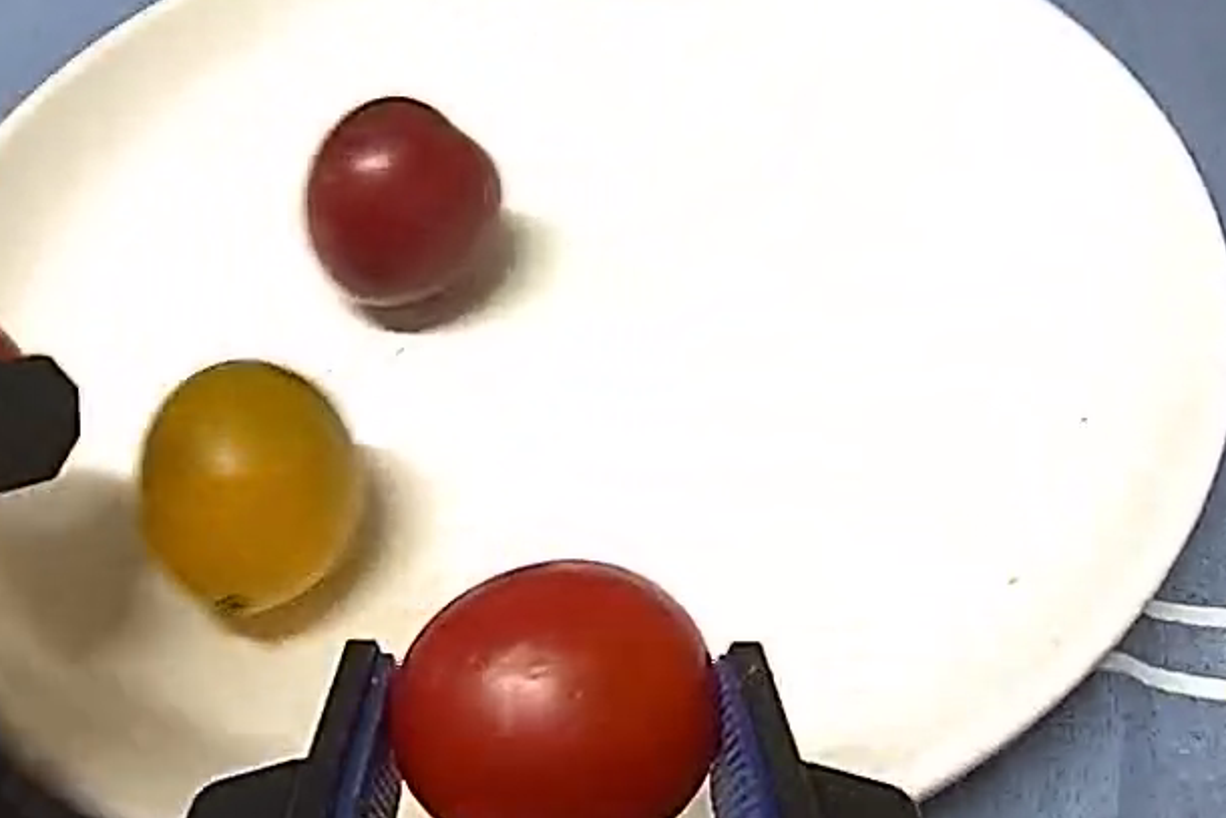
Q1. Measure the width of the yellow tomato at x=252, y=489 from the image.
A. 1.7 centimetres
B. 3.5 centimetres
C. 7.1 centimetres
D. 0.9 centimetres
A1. B

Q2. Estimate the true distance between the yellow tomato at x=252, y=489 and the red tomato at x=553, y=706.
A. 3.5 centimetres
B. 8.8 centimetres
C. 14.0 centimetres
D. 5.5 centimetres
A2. B

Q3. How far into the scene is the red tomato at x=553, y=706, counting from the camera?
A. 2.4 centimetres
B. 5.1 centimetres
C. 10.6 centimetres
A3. C

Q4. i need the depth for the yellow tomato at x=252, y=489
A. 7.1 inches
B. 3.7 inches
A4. A

